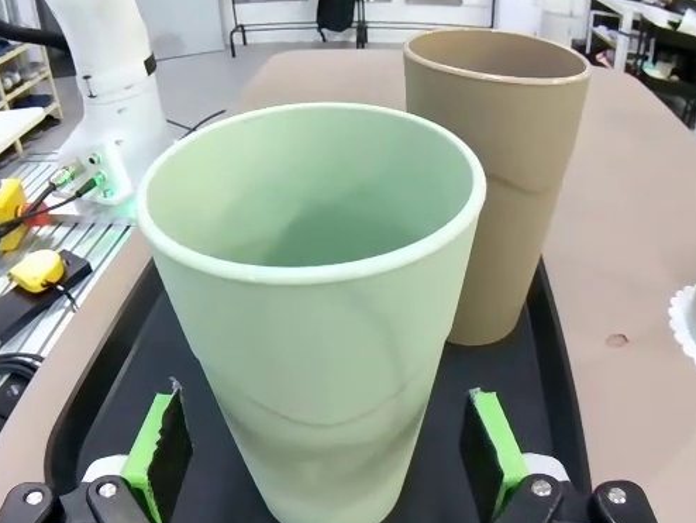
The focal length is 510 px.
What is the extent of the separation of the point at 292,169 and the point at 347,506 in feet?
0.405

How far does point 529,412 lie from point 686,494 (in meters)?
0.101

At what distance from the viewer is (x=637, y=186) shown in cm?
42.6

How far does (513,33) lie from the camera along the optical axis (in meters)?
0.237

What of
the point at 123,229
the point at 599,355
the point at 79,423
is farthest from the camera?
the point at 123,229

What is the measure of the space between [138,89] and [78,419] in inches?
20.42

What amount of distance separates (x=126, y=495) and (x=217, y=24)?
428.4 cm

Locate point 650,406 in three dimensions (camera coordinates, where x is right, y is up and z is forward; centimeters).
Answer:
(17.1, -8.1, 24.6)

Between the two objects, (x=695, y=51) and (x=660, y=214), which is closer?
(x=660, y=214)

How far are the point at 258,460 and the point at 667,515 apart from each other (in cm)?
19.9

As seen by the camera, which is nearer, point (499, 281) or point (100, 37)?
point (499, 281)

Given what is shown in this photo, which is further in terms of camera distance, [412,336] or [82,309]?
[82,309]

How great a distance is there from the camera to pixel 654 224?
379 mm

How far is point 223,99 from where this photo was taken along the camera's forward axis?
2976mm

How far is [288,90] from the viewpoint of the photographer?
0.617 metres

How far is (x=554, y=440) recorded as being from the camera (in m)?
0.230

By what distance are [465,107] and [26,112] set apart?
1039 mm

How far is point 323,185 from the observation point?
169 millimetres

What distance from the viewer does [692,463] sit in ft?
0.701

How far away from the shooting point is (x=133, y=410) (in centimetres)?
25.2

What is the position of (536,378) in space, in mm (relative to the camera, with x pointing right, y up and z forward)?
(104, -64, 264)

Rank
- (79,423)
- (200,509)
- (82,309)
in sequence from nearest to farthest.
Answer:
(200,509), (79,423), (82,309)

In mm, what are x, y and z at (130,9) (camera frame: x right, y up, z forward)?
(-276, 328, 564)
